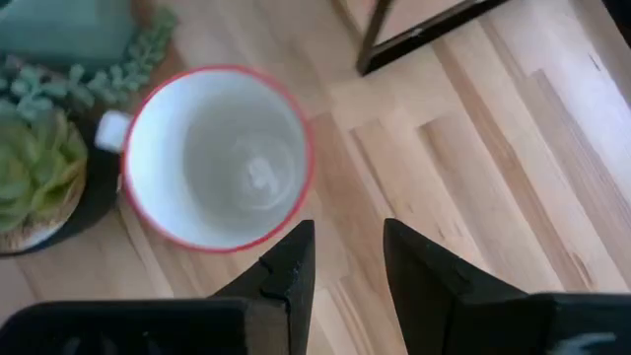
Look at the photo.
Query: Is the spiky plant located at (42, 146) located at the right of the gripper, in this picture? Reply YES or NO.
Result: NO.
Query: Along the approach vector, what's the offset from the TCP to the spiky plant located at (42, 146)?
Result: Approx. 7.2 cm.
